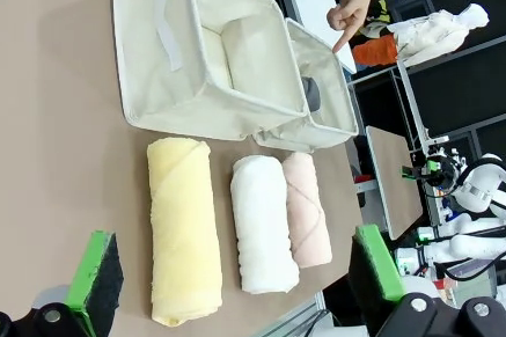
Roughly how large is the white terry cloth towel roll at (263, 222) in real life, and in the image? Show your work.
Real span ≈ 20.3 cm
Endpoints: (256, 155), (271, 291)
Apparent span = sqrt((271 - 256)^2 + (291 - 155)^2) = 137 px
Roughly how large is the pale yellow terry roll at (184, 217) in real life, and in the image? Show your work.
Real span ≈ 20.8 cm
Endpoints: (182, 137), (187, 318)
Apparent span = sqrt((187 - 182)^2 + (318 - 137)^2) = 181 px
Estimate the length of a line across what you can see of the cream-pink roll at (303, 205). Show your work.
Real span ≈ 21.2 cm
Endpoints: (295, 153), (314, 266)
Apparent span = sqrt((314 - 295)^2 + (266 - 153)^2) = 115 px
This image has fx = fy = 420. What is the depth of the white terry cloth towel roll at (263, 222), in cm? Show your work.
Distance = focal length * real span / apparent span = 420 * 20.3 / 137 = 62.2 cm
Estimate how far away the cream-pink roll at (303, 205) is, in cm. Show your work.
Distance = focal length * real span / apparent span = 420 * 21.2 / 115 = 77.4 cm
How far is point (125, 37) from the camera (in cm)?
54.1
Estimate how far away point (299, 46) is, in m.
0.92
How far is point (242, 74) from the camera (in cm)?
73.6
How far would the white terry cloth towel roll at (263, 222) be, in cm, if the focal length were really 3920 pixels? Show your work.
Distance = focal length * real span / apparent span = 3920 * 20.3 / 137 = 580.8 cm
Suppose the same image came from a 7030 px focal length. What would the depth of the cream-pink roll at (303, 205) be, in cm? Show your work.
Distance = focal length * real span / apparent span = 7030 * 21.2 / 115 = 1296.0 cm
